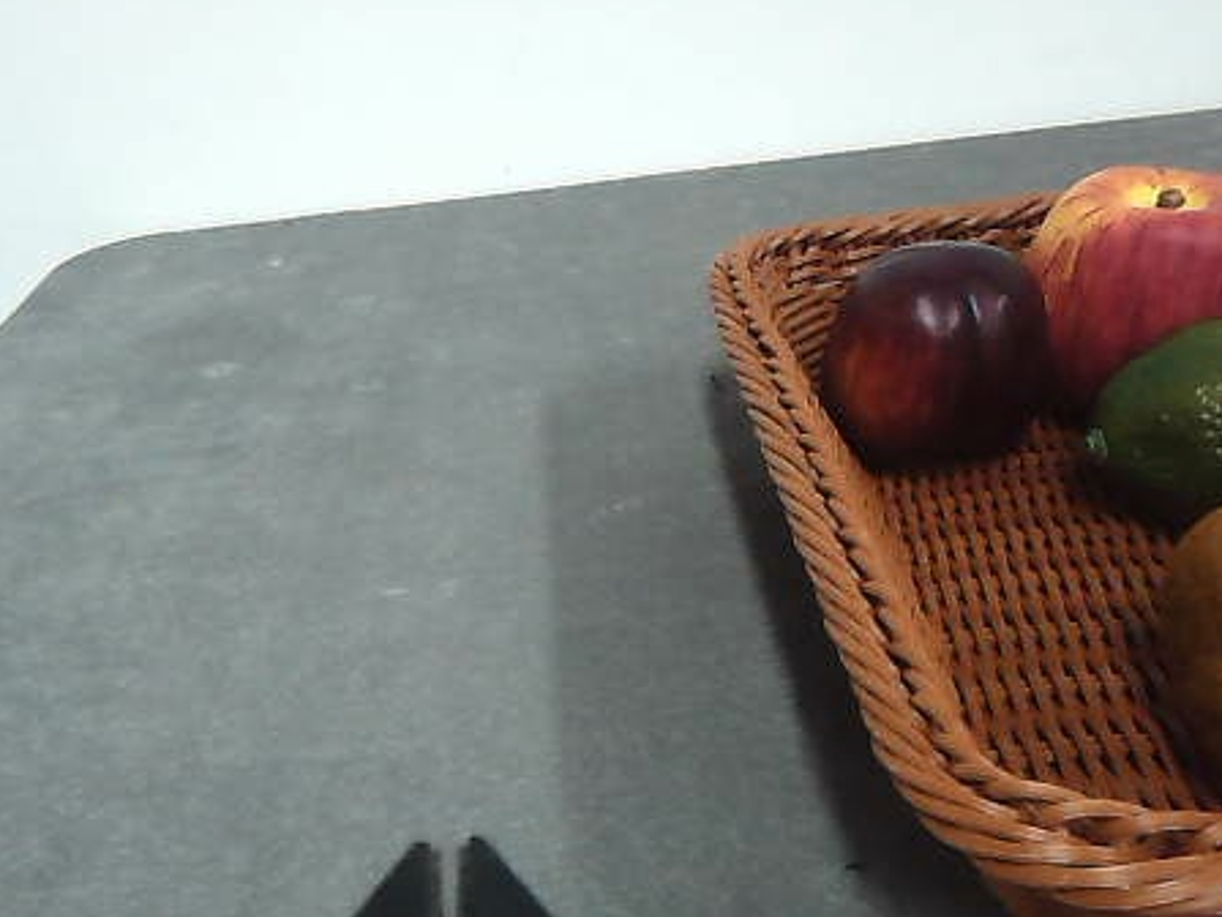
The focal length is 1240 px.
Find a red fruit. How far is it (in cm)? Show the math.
Pixel: (936, 358)
Endpoints: (926, 245), (939, 457)
Apparent size = √((939 - 926)² + (457 - 245)²) = 212 px
Real size ≈ 6.0 cm
Depth = focal length × real size / apparent size = 1240 × 6.0 / 212 = 35.1 cm
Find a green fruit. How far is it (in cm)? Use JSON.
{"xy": [1198, 427], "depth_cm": 30.7}
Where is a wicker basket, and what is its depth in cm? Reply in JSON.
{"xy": [986, 590], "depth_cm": 32.0}
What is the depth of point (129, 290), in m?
0.67
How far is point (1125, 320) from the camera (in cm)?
34.3
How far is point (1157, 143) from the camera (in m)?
0.63
